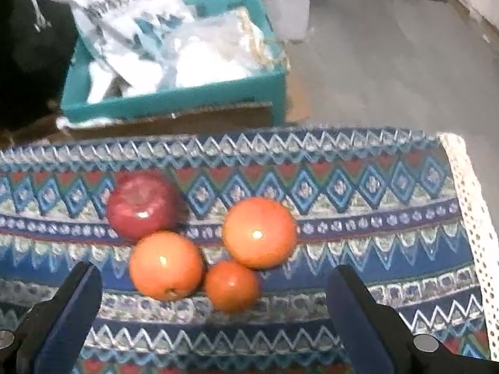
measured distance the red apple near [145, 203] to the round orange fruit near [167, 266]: 0.062m
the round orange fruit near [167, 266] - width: 0.062m
